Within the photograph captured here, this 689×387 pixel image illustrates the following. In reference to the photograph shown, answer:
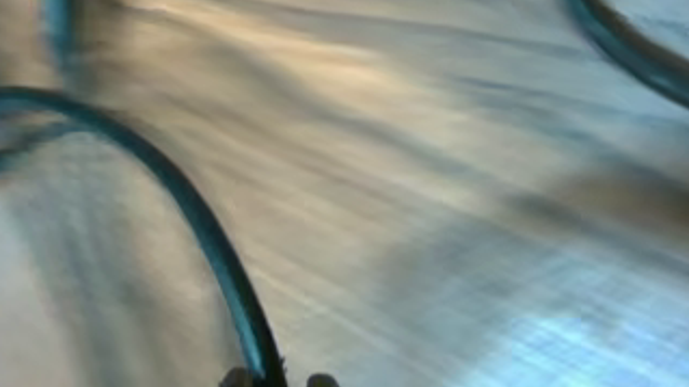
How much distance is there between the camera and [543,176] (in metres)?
0.113

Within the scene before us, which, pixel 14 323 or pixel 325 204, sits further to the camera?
pixel 14 323

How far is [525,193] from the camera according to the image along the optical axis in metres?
0.115

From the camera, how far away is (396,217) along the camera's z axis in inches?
5.08

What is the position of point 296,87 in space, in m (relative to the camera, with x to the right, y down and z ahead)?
(-0.009, -0.020, 0.133)

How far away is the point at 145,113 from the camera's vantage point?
0.514ft

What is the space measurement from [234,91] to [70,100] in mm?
54

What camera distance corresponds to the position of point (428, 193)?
0.409 ft

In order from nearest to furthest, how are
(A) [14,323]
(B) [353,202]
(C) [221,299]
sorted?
(B) [353,202], (C) [221,299], (A) [14,323]

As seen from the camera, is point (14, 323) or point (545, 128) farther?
point (14, 323)

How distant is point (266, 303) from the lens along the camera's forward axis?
0.501ft

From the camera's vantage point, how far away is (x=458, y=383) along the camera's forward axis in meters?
0.132

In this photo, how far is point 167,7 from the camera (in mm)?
145

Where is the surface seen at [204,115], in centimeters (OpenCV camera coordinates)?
(-3.0, -1.7, 14.7)

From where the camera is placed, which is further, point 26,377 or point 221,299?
point 26,377

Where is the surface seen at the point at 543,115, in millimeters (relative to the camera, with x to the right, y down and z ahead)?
(31, -12, 110)

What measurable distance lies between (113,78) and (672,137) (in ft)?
0.384

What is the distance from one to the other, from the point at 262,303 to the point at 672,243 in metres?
0.085

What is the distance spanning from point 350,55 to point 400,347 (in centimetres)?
5.6

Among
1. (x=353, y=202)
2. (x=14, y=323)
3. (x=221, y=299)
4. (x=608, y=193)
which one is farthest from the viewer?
(x=14, y=323)

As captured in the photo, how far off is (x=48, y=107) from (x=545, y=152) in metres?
0.126

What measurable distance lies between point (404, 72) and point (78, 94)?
8.9 centimetres

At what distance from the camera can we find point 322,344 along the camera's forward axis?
14.7 cm
